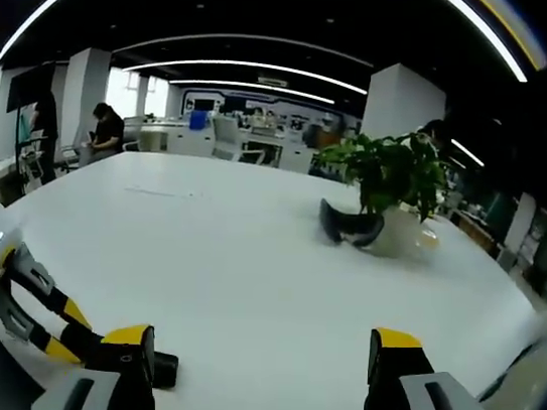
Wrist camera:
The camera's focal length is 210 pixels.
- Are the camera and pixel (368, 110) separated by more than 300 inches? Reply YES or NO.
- NO
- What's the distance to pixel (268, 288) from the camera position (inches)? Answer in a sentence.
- The camera is 12.4 inches from pixel (268, 288).
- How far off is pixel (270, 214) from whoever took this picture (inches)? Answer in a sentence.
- It's about 22.6 inches away.
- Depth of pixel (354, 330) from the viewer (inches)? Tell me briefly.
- Maybe 10.1 inches.
